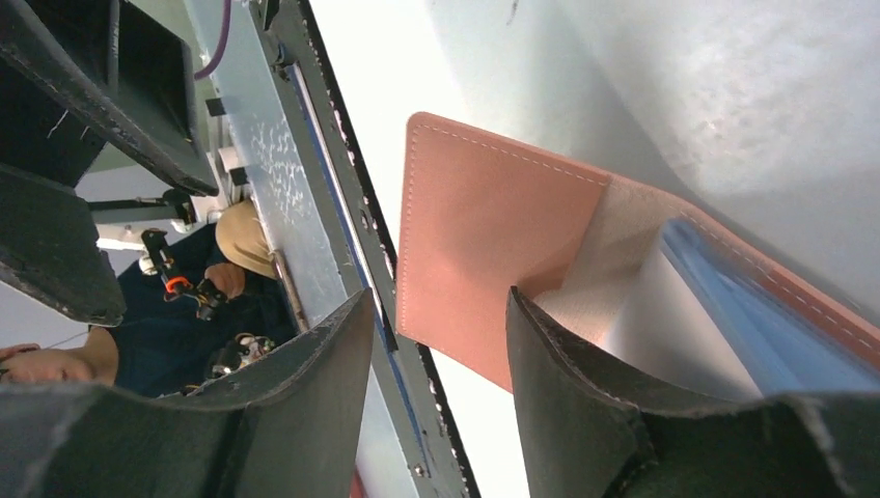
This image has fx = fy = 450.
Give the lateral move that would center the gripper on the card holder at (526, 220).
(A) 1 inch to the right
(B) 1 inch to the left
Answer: (A) 1 inch to the right
